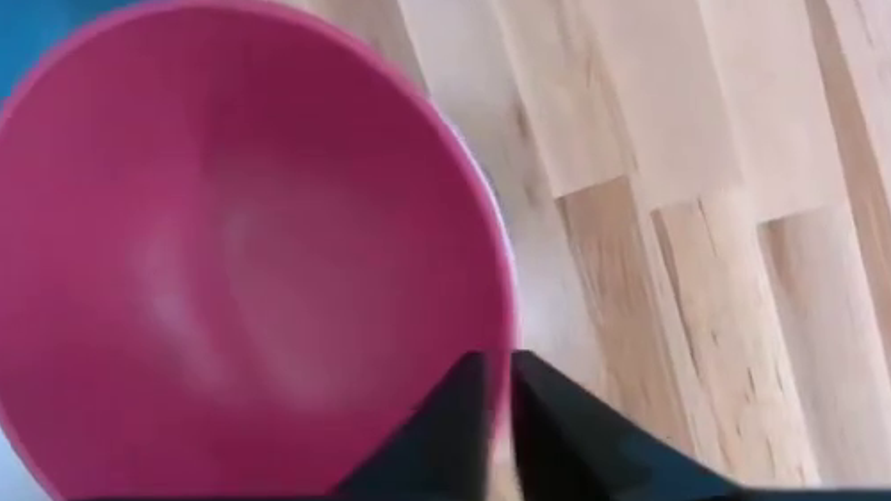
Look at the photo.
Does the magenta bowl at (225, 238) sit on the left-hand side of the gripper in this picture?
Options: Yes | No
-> Yes
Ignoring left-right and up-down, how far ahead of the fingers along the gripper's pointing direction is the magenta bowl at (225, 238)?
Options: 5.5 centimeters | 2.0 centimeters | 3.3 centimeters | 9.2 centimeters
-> 5.5 centimeters
